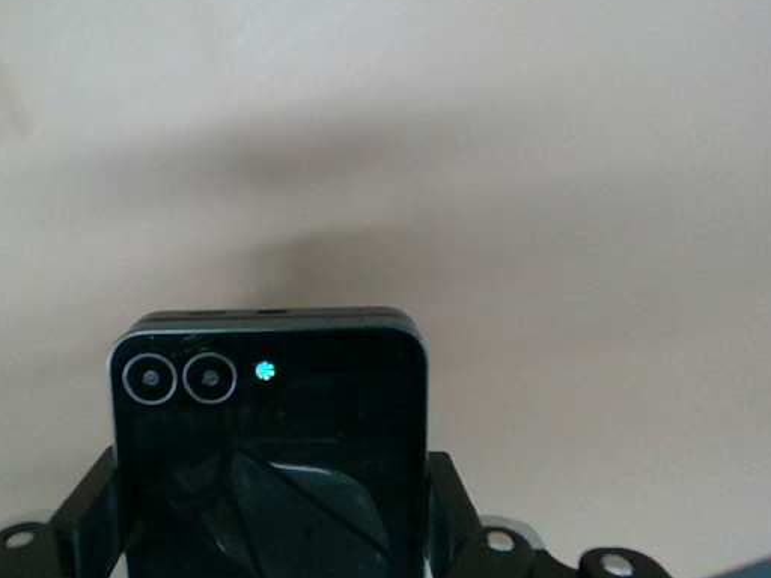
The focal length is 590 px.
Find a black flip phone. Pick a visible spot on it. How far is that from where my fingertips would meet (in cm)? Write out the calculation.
Where the fingertips would meet: at (278, 471), depth: about 16.4 cm
Black flip phone: at (271, 425), depth: about 13.8 cm
Ahead = object depth - fingertip depth = 13.8 - 16.4 = -2.6 cm
Right of the fingertips: about 0.0 cm
Down from the fingertips: about -2.1 cm
Distance = sqrt(ahead^2 + right^2 + down^2) = sqrt((-2.6)^2 + 0.0^2 + (-2.1)^2) = 3.3 cm
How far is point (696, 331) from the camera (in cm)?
29.7
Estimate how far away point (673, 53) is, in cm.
25.7
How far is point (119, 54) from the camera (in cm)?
24.4
